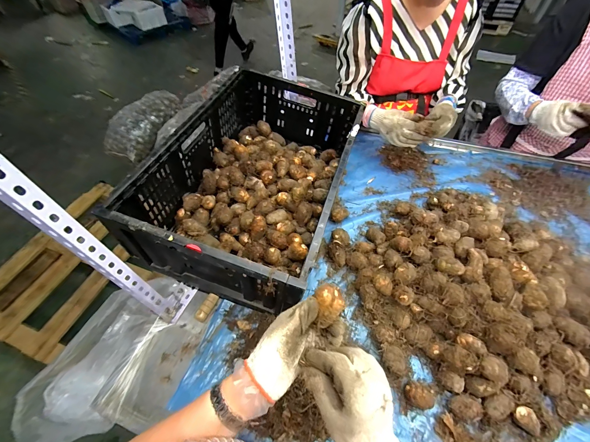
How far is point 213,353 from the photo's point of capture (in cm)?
56.3

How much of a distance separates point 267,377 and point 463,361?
15.25 inches

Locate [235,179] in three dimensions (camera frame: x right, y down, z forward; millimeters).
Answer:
(-162, -112, 709)

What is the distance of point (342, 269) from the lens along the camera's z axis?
66.9 cm

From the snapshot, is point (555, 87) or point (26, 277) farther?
point (26, 277)

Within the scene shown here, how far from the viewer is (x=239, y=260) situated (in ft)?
1.421

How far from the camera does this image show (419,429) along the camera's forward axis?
18.69 inches

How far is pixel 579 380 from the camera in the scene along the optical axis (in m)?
0.501

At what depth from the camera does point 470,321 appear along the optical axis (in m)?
0.519

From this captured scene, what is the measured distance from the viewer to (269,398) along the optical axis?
0.313 metres

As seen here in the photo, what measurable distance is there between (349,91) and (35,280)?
2.107m

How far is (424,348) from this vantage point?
0.538 m

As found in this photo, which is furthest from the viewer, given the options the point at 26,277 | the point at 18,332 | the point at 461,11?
the point at 26,277

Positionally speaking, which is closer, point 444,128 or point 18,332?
point 444,128

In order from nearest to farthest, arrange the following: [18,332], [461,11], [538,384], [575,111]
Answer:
[538,384], [575,111], [461,11], [18,332]

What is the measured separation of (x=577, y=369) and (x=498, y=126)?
79.7cm

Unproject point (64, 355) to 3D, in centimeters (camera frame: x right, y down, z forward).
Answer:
(-64.1, 37.5, 72.5)

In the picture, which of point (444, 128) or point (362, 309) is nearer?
point (362, 309)

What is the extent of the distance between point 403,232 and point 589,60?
27.24 inches

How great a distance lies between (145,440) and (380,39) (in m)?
1.012

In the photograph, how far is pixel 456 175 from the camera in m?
0.866

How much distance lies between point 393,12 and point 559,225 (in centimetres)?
75.9

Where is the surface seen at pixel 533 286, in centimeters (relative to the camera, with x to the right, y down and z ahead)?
(49.3, 13.6, 54.0)
